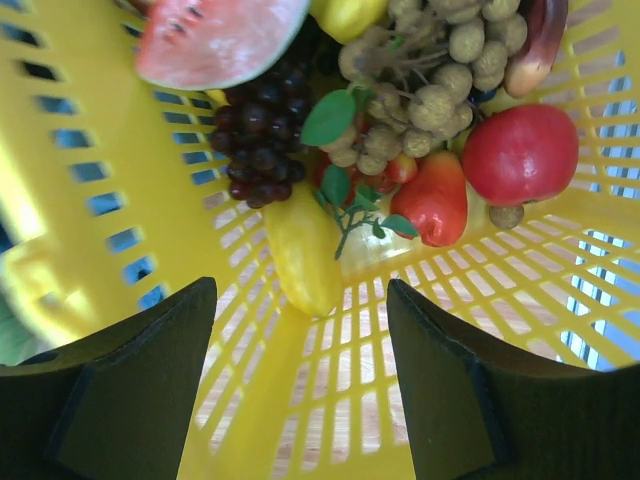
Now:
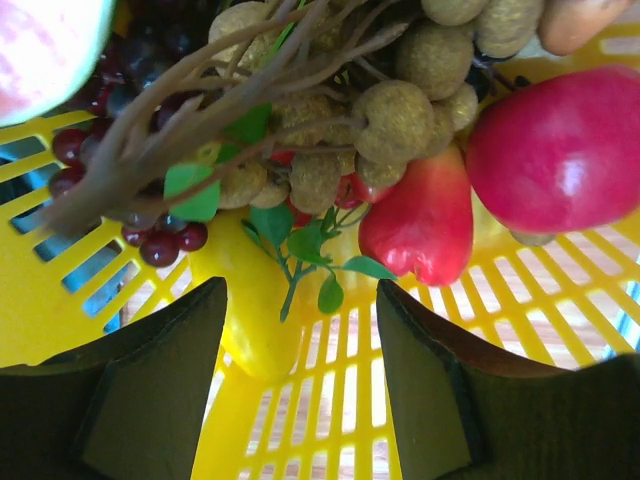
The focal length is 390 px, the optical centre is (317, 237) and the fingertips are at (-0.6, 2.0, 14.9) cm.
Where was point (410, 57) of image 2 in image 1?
[440, 78]
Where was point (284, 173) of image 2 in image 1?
[362, 138]
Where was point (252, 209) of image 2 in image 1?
[330, 170]
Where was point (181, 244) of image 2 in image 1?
[278, 192]
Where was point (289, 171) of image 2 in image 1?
[366, 137]
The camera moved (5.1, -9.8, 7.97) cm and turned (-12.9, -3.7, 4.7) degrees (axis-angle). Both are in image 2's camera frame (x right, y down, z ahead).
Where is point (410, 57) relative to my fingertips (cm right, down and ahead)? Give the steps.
Match in image 1: (440, 78)
Lens distortion: small
With the camera's turn undone = (440, 78) rotated by (12.9, 3.7, -4.7) degrees = (468, -55)
Parallax in y = -55 - 57 = -112 px
Pixels from centre = -55 - 237 = -292 px
Depth = (focal length · move down - pixels from centre · move ahead) / parallax = (390 · (-9.8) - (-292) · 7.97) / (-112) = (-3822 - (-2327.24)) / (-112) = -1494.76 / (-112) = 13.3 cm
Right of the camera = (x - centre x) · depth / focal length = (410 - 317) · 13.3 / 390 = 3.2 cm
Down from the camera = (y - centre y) · depth / focal length = (57 - 237) · 13.3 / 390 = -6.1 cm
Offset = (right, down, depth) - fingertips = (3.2, -6.1, 13.3) - (-0.6, 2.0, 14.9) = (3.8, -8.1, -1.6) cm
Between the fingers? no
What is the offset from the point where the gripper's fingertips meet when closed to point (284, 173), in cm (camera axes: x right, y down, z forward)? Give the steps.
Match in image 1: (362, 138)
Lens distortion: small
With the camera's turn undone = (362, 138) rotated by (12.9, 3.7, -4.7) degrees = (380, 31)
Parallax in y = 31 - 173 = -142 px
Pixels from centre = 31 - 237 = -206 px
Depth = (focal length · move down - pixels from centre · move ahead) / parallax = (390 · (-9.8) - (-206) · 7.97) / (-142) = (-3822 - (-1641.82)) / (-142) = -2180.18 / (-142) = 15.4 cm
Right of the camera = (x - centre x) · depth / focal length = (284 - 317) · 15.4 / 390 = -1.3 cm
Down from the camera = (y - centre y) · depth / focal length = (173 - 237) · 15.4 / 390 = -2.5 cm
Offset = (right, down, depth) - fingertips = (-1.3, -2.5, 15.4) - (-0.6, 2.0, 14.9) = (-0.7, -4.5, 0.5) cm
Between the fingers? no
